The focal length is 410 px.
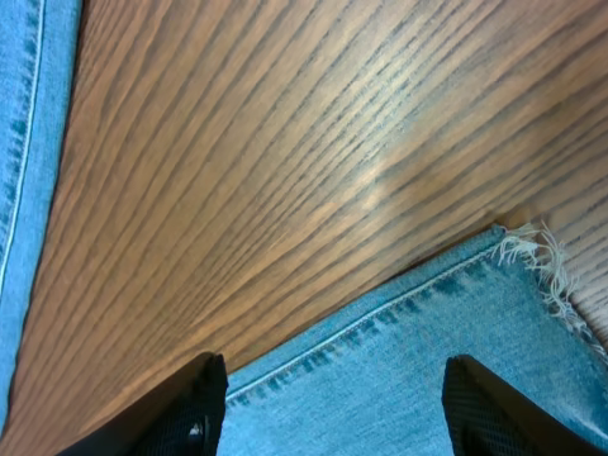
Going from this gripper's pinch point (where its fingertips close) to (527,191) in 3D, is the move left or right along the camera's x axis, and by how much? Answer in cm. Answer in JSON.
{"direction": "right", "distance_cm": 8.2}

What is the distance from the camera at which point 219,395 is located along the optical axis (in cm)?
9.6

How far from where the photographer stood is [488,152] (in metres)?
0.158

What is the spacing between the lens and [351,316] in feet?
0.673

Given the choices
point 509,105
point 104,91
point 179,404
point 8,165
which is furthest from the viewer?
point 8,165

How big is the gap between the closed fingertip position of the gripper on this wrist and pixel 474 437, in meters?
0.032

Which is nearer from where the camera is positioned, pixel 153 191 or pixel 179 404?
pixel 179 404

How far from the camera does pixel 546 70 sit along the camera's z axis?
0.464 feet

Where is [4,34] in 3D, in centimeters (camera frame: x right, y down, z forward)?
(-15.8, -10.3, 22.8)

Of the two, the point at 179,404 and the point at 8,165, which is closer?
the point at 179,404

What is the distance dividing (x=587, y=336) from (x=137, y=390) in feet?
0.896

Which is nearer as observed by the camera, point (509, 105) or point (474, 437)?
point (474, 437)

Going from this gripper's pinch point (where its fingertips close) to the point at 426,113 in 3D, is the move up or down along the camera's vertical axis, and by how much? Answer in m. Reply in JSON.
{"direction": "up", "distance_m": 0.081}

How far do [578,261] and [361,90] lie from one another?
0.112 m

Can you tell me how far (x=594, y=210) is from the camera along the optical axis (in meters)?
0.150

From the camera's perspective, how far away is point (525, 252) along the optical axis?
6.46 inches

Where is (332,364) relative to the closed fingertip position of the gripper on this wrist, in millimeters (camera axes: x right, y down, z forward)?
(9, 38, 125)

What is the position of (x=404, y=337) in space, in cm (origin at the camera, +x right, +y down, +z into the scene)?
(5.0, 5.4, 19.9)

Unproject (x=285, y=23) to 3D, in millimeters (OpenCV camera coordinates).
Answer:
(-7, -85, 171)

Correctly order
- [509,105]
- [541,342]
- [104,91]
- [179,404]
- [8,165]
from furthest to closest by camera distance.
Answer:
[8,165], [104,91], [541,342], [509,105], [179,404]

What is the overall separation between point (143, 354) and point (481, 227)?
0.733 ft

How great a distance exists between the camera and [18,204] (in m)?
0.267

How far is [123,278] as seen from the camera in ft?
0.844

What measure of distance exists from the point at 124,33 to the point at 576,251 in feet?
0.737

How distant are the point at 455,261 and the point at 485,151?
4.9 centimetres

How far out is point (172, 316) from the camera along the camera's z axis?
25.3 cm

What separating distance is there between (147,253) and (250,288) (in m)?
0.066
